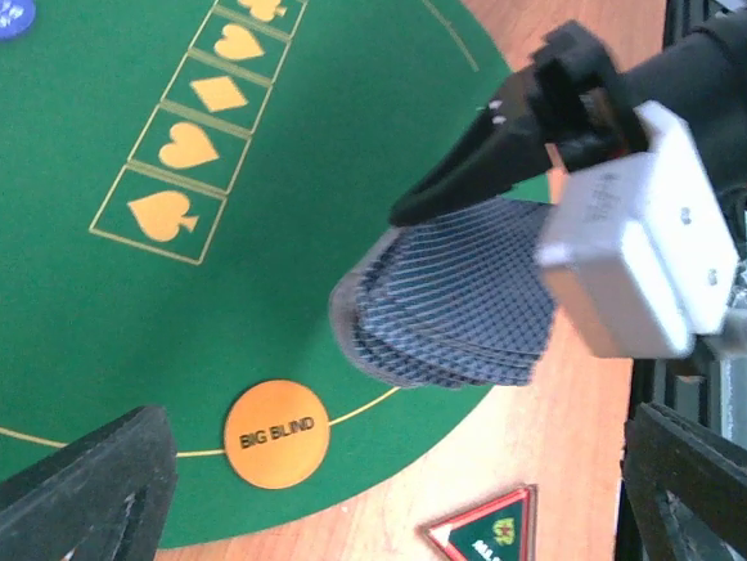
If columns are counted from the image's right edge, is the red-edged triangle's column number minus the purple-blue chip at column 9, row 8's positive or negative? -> negative
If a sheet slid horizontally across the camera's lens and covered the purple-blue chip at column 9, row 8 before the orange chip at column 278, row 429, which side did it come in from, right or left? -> left
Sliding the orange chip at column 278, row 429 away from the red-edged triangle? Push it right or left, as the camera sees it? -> left
